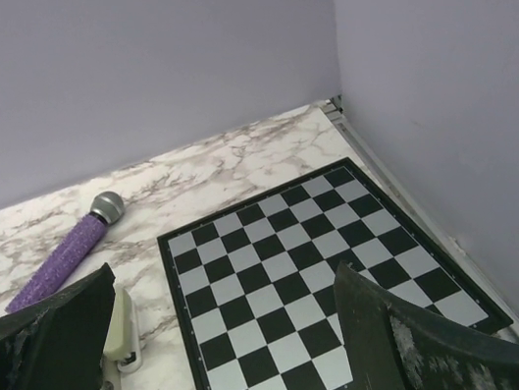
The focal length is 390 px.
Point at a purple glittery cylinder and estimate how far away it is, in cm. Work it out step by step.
Position in the image: (86, 233)
Edge pixels: (47, 260), (67, 277)
Span in the image = √((67 - 47)² + (277 - 260)²) = 26 px
Physical span ≈ 3.9 cm
Depth = focal length × physical span / span in the image = 390 × 3.9 / 26 = 58.5 cm
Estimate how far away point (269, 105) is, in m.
0.75
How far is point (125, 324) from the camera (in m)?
0.46
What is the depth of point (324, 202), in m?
0.54
